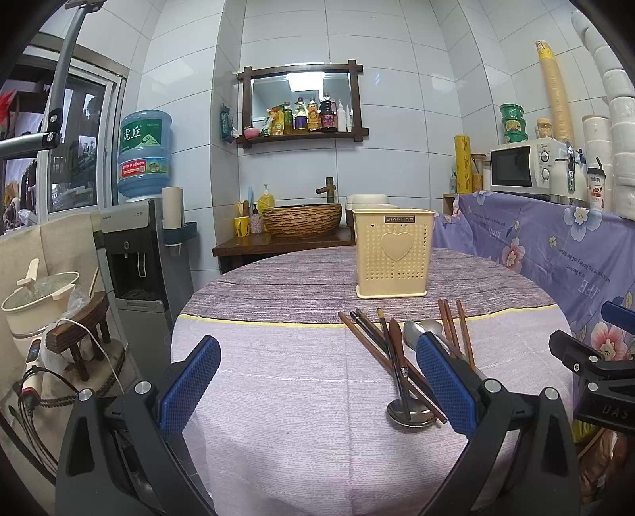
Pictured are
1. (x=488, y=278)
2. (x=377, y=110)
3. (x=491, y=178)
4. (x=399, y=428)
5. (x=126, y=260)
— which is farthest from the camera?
(x=377, y=110)

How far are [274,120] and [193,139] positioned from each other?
0.487m

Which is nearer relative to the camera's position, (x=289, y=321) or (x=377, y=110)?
(x=289, y=321)

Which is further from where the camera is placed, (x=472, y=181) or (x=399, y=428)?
(x=472, y=181)

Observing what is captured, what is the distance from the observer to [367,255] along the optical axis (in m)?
0.406

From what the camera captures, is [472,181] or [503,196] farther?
[472,181]

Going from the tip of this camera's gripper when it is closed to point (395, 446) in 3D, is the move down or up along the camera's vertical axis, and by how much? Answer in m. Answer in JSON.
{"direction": "down", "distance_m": 0.107}

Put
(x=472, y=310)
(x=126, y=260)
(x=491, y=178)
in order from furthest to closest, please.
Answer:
(x=491, y=178)
(x=126, y=260)
(x=472, y=310)

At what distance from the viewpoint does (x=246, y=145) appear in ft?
4.195

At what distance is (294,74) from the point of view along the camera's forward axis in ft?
3.819

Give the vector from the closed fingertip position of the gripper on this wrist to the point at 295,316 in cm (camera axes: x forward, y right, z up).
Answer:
(24.7, -3.6, -4.5)

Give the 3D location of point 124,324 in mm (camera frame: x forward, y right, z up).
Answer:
(849, -906, -271)

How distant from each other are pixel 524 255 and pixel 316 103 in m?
1.300

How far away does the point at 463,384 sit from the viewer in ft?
0.210

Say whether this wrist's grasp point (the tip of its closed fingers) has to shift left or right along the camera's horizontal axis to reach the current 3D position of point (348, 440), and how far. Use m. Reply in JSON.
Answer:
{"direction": "right", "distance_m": 0.025}

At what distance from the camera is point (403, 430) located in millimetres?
162

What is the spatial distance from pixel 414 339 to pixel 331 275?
0.311 meters

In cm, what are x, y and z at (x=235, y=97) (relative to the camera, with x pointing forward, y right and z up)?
(116.4, -50.4, 103.7)

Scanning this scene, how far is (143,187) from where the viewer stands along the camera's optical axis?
0.788 metres

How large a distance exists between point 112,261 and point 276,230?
0.774 metres

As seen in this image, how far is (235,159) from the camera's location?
1.281 meters

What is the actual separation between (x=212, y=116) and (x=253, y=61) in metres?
0.676

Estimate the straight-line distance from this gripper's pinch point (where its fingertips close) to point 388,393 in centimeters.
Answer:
13.7

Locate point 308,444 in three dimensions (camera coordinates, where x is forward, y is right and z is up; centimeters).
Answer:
(15.7, -0.8, -14.3)

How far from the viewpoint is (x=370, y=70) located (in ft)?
3.775

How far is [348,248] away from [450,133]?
1208 mm

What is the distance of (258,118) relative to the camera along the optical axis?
49.91 inches
